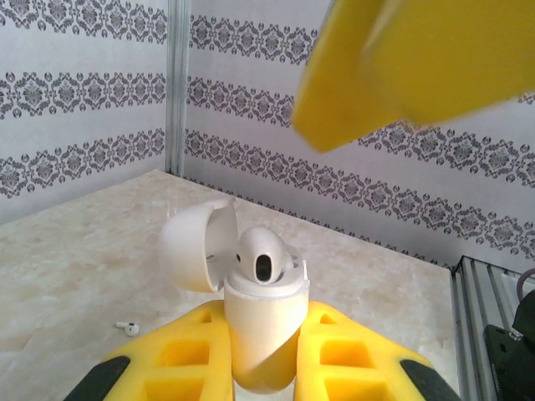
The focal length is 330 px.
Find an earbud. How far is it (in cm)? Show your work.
Pixel: (262, 255)
Endpoints: (242, 234), (280, 274)
Size in the image = √((280 − 242)² + (274 − 234)²) = 55 px
Actual size ≈ 1.3 cm
Depth = focal length × actual size ÷ size in the image = 330 × 1.3 ÷ 55 = 7.8 cm
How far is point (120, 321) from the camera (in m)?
0.40
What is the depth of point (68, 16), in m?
0.56
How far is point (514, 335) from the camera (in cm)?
46.0
